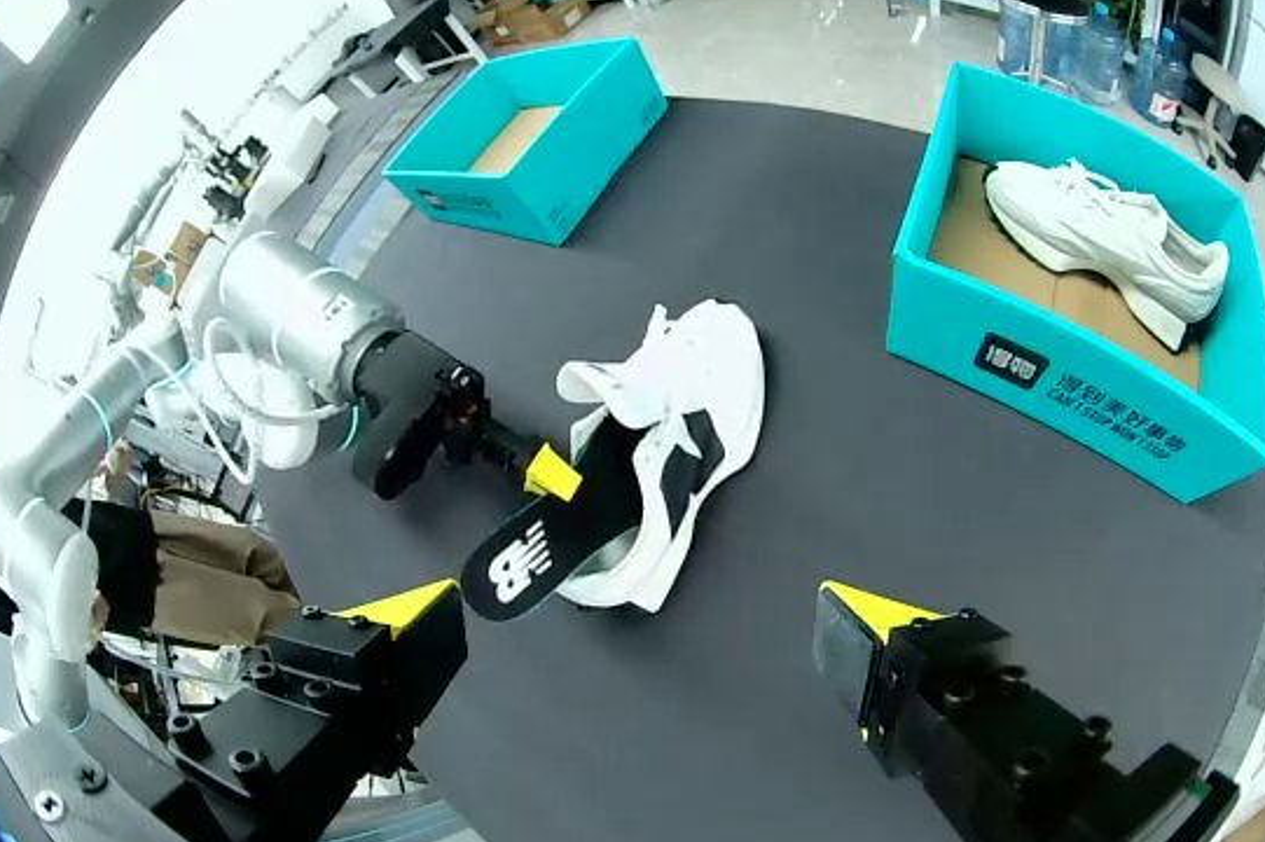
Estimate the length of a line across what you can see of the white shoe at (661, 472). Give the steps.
Physical size ≈ 24.6 cm
Edge pixels: (659, 310), (663, 602)
Apparent size = √((663 − 659)² + (602 − 310)²) = 292 px
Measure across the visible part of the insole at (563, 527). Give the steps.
Physical size ≈ 5.7 cm
Edge pixels: (536, 500), (592, 556)
Apparent size = √((592 − 536)² + (556 − 500)²) = 79 px
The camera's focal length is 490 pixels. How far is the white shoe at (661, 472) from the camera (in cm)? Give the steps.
Distance = focal length × physical size / apparent size = 490 × 24.6 / 292 = 41.3 cm
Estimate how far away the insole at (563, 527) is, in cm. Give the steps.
Distance = focal length × physical size / apparent size = 490 × 5.7 / 79 = 35.4 cm
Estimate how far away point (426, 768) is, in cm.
42.7
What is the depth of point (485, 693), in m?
0.438
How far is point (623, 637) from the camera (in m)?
0.411
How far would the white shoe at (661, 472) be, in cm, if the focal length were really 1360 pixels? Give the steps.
Distance = focal length × physical size / apparent size = 1360 × 24.6 / 292 = 114.6 cm
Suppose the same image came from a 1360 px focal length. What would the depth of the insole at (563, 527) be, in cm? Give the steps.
Distance = focal length × physical size / apparent size = 1360 × 5.7 / 79 = 98.1 cm
